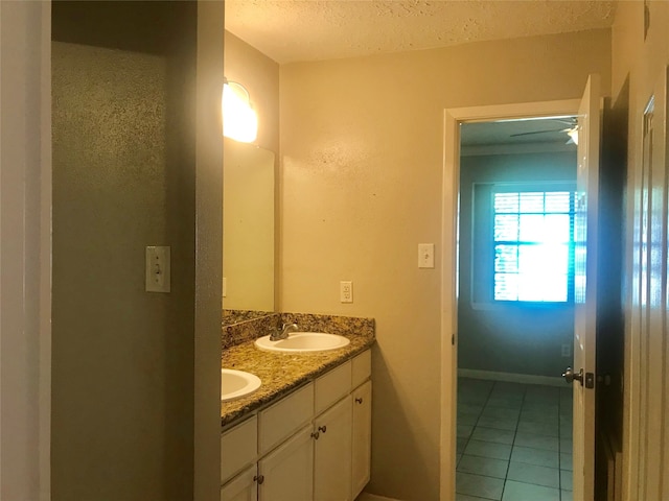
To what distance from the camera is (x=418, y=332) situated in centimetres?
262

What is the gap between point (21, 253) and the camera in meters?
0.46

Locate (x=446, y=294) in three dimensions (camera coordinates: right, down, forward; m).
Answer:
(0.55, 0.22, 2.55)

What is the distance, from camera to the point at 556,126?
165 inches

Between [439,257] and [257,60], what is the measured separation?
135 centimetres

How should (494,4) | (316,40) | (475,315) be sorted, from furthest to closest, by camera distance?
(475,315) → (316,40) → (494,4)

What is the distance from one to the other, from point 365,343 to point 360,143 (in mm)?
1023

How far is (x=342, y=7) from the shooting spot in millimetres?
2141

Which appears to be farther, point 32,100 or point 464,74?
point 464,74

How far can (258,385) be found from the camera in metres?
1.72

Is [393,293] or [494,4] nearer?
[494,4]

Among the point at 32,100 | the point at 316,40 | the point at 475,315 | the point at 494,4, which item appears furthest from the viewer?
the point at 475,315

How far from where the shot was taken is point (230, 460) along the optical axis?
60.4 inches

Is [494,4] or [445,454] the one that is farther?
[445,454]

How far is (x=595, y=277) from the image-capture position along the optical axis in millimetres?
1826

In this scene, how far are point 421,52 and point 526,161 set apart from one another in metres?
2.86

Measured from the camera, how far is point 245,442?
63.3 inches

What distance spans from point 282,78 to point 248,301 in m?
1.22

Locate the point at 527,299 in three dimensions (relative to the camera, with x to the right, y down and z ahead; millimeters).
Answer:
(1863, 469, 5059)

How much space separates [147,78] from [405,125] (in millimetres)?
1606

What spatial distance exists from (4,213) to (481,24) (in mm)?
2275

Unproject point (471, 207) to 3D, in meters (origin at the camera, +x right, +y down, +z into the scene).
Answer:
(1.38, -0.44, 5.26)

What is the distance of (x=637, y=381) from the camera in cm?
104
